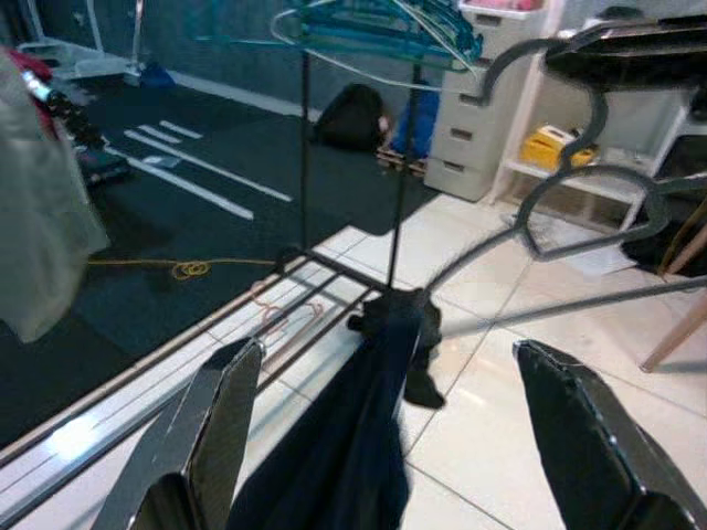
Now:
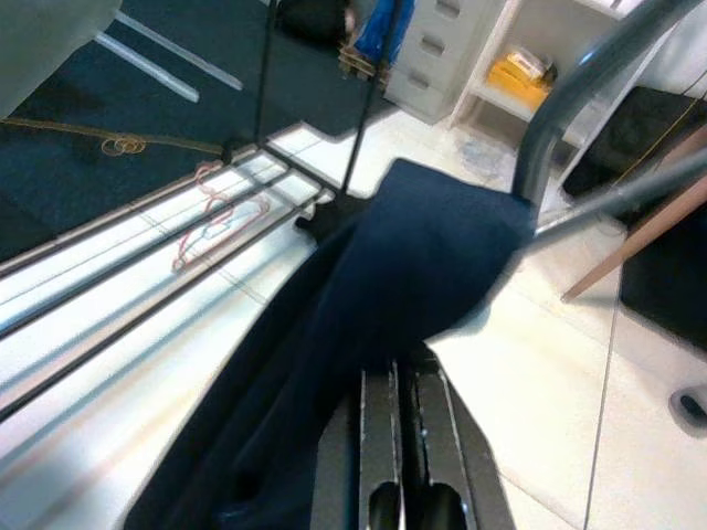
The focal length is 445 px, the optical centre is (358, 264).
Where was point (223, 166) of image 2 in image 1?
[277, 277]
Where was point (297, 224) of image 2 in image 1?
[349, 323]
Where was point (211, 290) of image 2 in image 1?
[272, 399]
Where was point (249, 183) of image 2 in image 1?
[301, 288]
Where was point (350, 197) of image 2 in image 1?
[396, 290]
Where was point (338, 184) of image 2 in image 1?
[384, 280]
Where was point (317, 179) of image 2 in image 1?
[363, 278]
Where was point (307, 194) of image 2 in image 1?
[356, 293]
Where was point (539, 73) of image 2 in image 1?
[573, 139]
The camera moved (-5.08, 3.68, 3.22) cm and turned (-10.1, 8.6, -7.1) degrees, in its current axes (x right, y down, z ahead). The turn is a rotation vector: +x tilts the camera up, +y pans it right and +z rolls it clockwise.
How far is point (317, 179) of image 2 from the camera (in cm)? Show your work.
In image 1: (363, 278)
Lens distortion: small
Without the rotation = (363, 278) rotated by (10.1, -8.6, 7.1) degrees = (299, 195)
Parallax in x = 299 - 317 = -18 px
Pixels from centre = 299 - 358 = -59 px
Depth = (focal length * move right - pixels from centre * move ahead) / parallax = (445 * (-5.08) - (-59) * 3.22) / (-18) = (-2260.6 - (-189.98)) / (-18) = -2070.62 / (-18) = 115.0 cm
